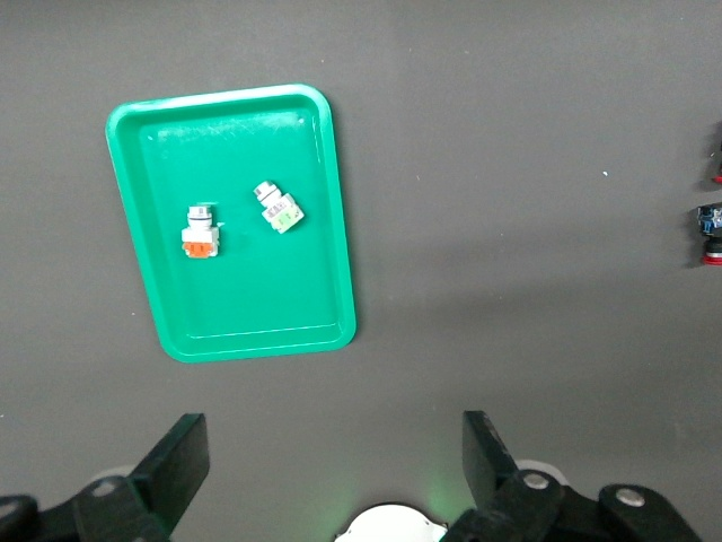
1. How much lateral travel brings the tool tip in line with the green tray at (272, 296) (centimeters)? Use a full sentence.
The arm's lateral step to align the jaws with the green tray at (272, 296) is 11.5 centimetres left.
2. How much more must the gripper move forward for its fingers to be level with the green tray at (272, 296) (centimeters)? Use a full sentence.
Measured along the approach axis, the fingertips are short of the green tray at (272, 296) by 42.7 centimetres.
